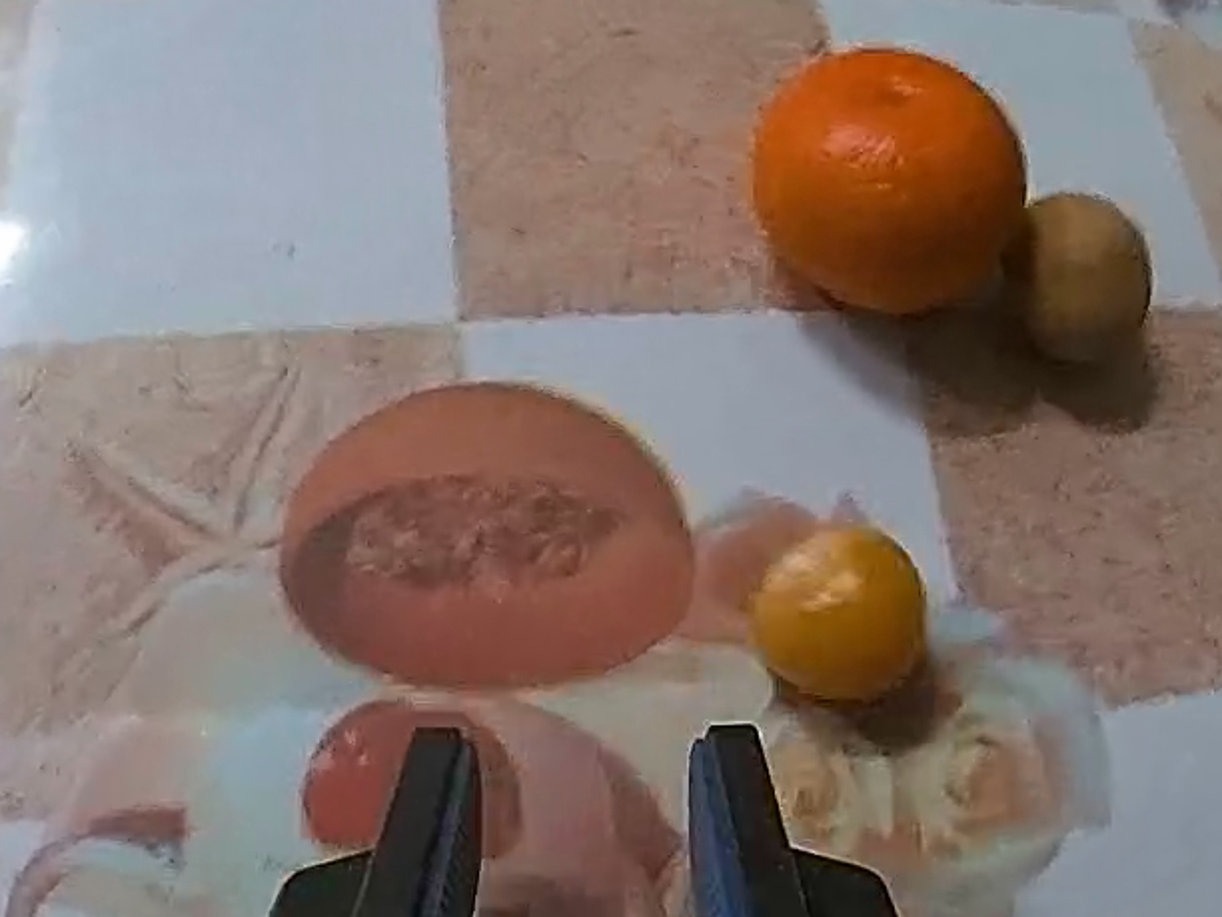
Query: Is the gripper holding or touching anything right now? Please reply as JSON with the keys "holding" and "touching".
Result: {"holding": null, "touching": null}
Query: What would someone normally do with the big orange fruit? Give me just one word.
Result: Eating
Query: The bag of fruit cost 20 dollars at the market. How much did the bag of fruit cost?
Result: 20 dollars
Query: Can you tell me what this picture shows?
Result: Two black gripper fingers reach over a surface with a printed checkered and fruit pattern, where a large orange fruit, a small yellow-orange fruit and a brownish oval item are resting.
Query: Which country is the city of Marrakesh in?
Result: Marrakesh is in Morocco.
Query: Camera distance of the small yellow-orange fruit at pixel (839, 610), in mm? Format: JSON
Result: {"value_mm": 146}
